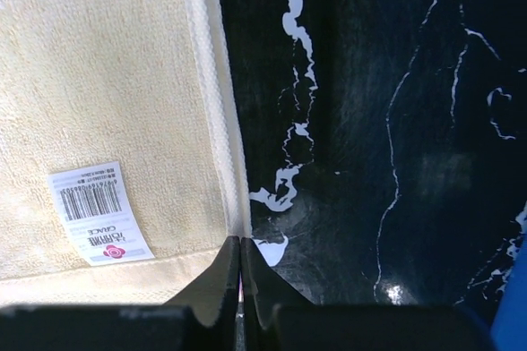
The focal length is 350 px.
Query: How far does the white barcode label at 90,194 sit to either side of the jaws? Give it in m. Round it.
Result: 0.06 metres to the left
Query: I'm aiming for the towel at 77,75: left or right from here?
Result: left
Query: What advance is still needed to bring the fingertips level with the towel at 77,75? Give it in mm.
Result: 24 millimetres
